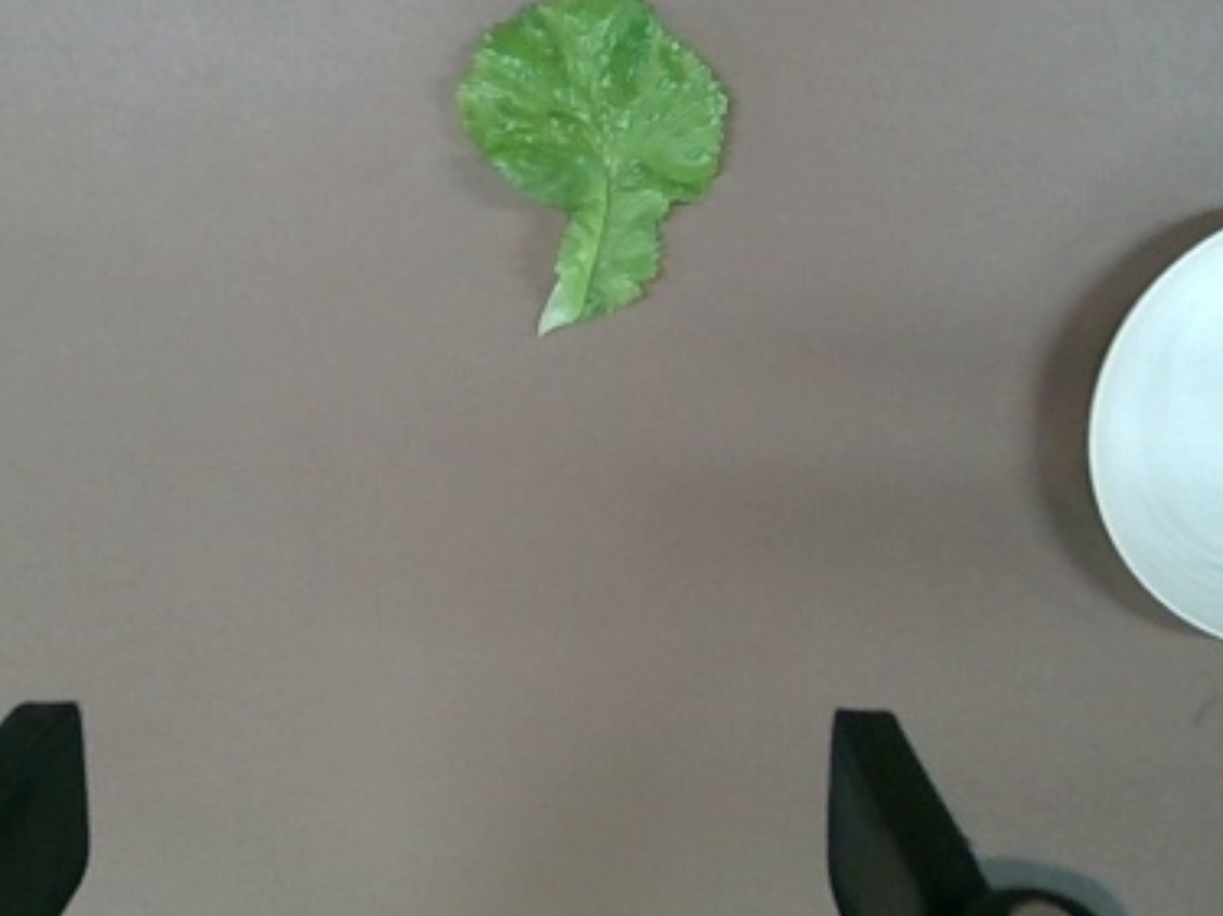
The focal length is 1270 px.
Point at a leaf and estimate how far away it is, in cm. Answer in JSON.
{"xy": [595, 109], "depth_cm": 61.2}
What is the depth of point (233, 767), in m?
0.67
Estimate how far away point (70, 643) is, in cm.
66.6
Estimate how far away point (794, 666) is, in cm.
65.9
